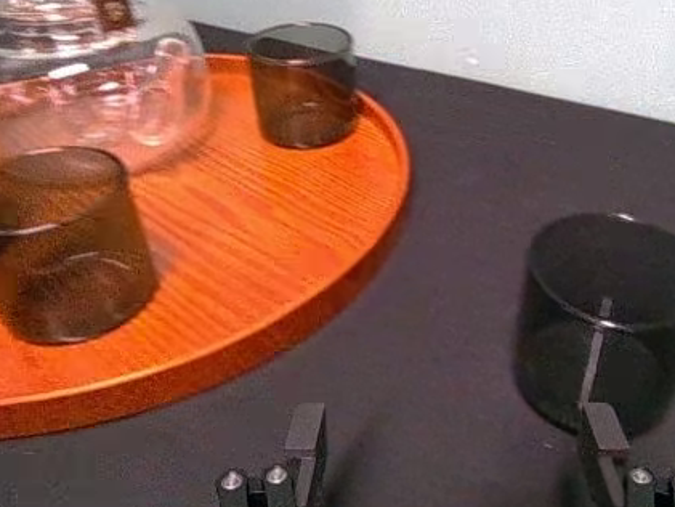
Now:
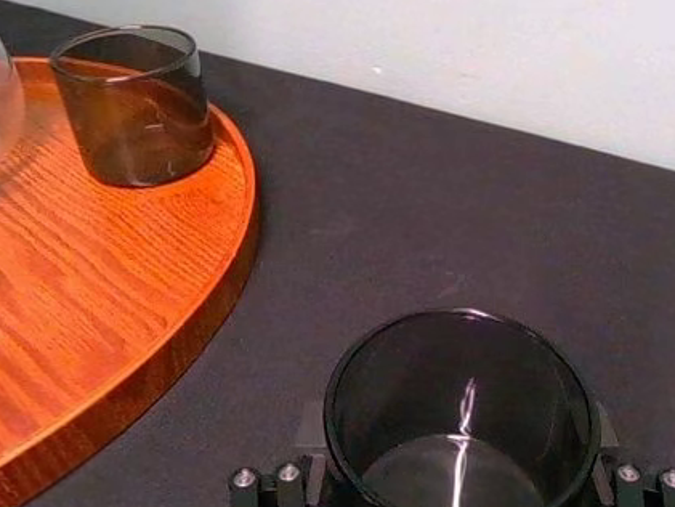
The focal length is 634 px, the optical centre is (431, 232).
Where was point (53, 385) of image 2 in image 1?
[292, 275]
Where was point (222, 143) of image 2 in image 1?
[362, 117]
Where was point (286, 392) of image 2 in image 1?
[458, 282]
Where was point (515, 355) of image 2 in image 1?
[643, 233]
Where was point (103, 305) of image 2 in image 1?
[308, 227]
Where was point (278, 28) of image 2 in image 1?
[387, 27]
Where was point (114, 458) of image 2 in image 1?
[348, 320]
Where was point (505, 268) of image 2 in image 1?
[605, 203]
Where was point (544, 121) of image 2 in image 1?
[618, 98]
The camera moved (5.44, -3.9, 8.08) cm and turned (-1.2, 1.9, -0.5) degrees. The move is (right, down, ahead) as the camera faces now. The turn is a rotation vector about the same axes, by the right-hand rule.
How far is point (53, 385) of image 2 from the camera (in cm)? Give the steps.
In image 1: (292, 275)
Lens distortion: small
Corrected for the turn = (292, 275) rotated by (1.2, -1.9, 0.5) degrees = (270, 261)
Parallax in x = 270 - 53 = 217 px
Pixels from centre = 270 - 431 = -161 px
Depth = (focal length * move right - pixels from centre * move ahead) / parallax = (634 * 5.44 - (-161) * 8.08) / 217 = (3448.96 - (-1300.88)) / 217 = 4749.84 / 217 = 21.9 cm
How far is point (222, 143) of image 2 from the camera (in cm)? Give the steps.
In image 1: (362, 117)
Lens distortion: small
Corrected for the turn = (362, 117) rotated by (1.2, -1.9, 0.5) degrees = (341, 102)
Parallax in x = 341 - 222 = 119 px
Pixels from centre = 341 - 431 = -90 px
Depth = (focal length * move right - pixels from centre * move ahead) / parallax = (634 * 5.44 - (-90) * 8.08) / 119 = (3448.96 - (-727.2)) / 119 = 4176.16 / 119 = 35.1 cm
